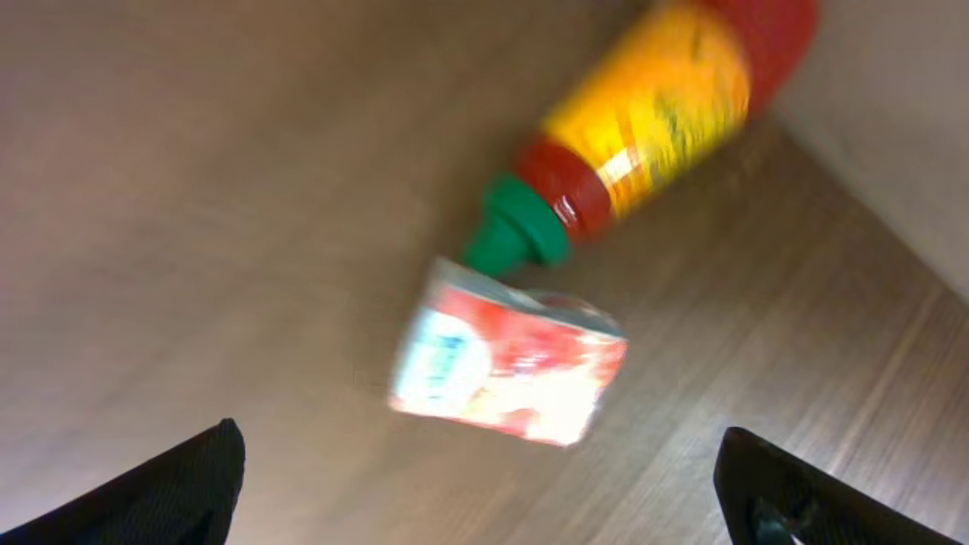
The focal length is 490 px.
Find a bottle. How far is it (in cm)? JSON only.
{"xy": [694, 70], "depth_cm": 18.0}
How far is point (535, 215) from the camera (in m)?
0.181
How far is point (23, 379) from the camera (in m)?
0.176
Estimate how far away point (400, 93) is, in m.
0.218
